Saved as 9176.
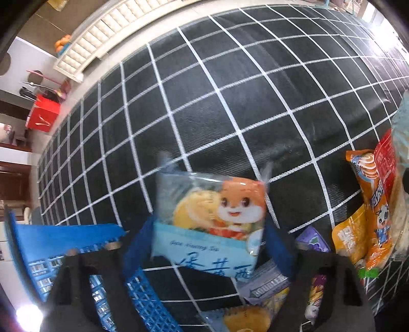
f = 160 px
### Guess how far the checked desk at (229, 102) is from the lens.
I'd say 10.4cm.

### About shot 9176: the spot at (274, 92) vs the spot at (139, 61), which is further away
The spot at (139, 61) is the farther one.

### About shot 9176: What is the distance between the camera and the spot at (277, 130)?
Somewhere near 9.5cm.

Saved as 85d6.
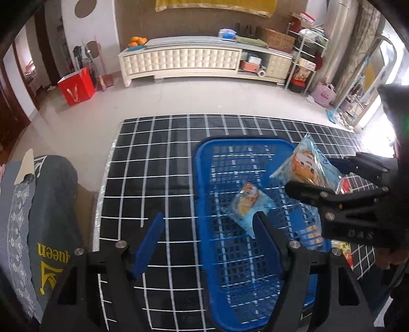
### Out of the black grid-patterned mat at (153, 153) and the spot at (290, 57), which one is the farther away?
The spot at (290, 57) is further away.

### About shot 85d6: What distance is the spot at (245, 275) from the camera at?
The spot at (245, 275) sits about 23.5cm away.

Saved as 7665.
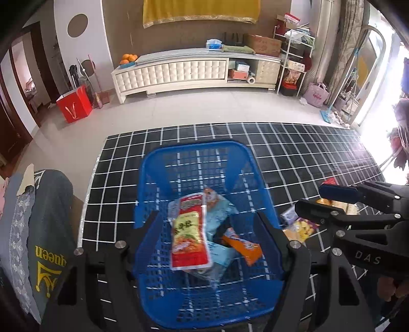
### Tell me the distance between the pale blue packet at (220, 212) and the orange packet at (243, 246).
Approximately 8.3cm.

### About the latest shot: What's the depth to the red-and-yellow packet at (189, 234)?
The depth is 24.0cm.

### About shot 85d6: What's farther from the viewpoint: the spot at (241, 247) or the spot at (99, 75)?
The spot at (99, 75) is deeper.

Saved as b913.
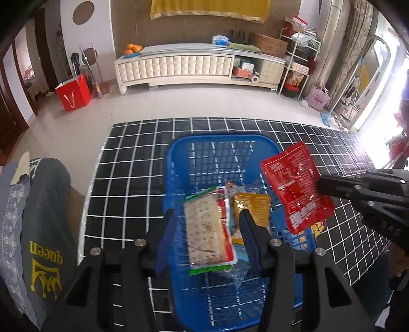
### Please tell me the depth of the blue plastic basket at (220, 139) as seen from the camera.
Roughly 23.5cm from the viewpoint.

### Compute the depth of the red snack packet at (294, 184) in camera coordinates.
I'd say 14.7cm.

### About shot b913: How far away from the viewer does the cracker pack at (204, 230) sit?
Depth: 22.2cm.

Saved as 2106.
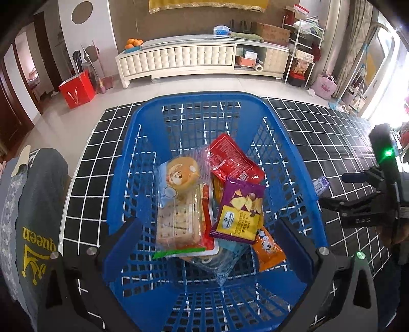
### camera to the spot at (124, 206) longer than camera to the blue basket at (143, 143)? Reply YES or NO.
NO.

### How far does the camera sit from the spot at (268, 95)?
120.8cm or so.

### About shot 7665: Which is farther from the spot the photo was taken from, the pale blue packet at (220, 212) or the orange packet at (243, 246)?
That would be the pale blue packet.

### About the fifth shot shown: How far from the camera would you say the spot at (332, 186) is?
Depth: 25.9cm.

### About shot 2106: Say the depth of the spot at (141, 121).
Looks like 17.6cm.

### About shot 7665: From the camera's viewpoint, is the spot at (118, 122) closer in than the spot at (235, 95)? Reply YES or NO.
YES.

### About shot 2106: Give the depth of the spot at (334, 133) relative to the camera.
Approximately 35.2cm.

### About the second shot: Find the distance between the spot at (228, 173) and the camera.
That's 34.3cm.

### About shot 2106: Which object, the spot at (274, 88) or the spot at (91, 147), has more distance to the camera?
Probably the spot at (274, 88).

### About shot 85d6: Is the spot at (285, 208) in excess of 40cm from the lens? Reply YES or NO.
NO.

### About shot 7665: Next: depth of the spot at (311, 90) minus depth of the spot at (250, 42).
The gap is 18.2cm.

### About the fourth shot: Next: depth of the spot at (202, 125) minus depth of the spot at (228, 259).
The spot at (202, 125) sits 23.5cm further back.

